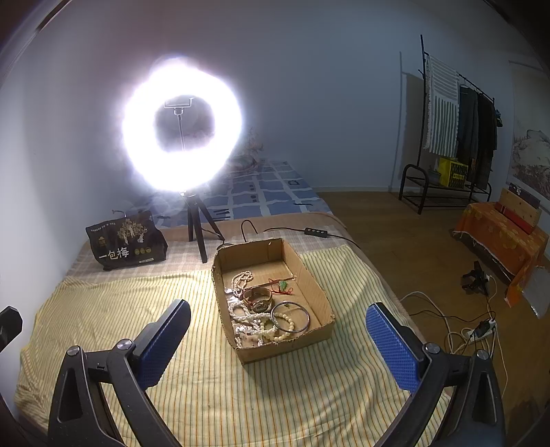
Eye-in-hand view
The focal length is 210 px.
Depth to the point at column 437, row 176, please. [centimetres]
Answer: Approximately 152.5 centimetres.
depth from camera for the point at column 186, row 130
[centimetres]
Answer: Approximately 41.1 centimetres.
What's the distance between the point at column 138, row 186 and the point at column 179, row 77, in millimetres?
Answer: Approximately 971 millimetres.
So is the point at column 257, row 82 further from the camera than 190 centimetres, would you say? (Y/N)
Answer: N.
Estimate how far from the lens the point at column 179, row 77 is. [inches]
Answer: Approximately 12.7 inches.
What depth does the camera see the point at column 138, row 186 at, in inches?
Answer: Approximately 41.8 inches.
